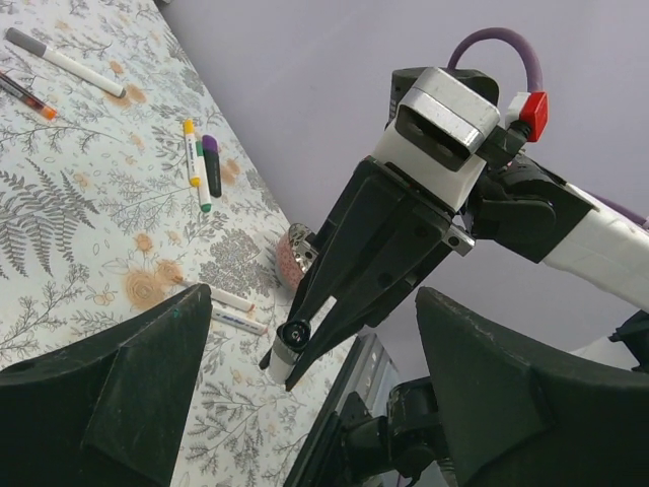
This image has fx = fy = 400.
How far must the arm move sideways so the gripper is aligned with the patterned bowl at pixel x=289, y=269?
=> 3.7 centimetres left
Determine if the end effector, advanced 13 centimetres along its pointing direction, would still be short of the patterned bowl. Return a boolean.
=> true
